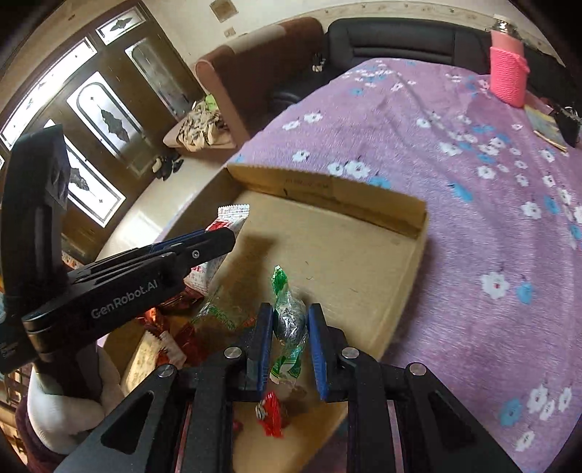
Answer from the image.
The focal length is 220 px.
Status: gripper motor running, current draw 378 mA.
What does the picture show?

A black gripper reaches into an open box of wrapped sweets beside a purple floral bedspread, with a patterned door in the background.

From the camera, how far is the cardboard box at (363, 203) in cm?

15.7 centimetres

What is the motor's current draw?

The motor is drawing 378 mA.

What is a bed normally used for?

Sleeping or resting

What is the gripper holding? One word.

Candy

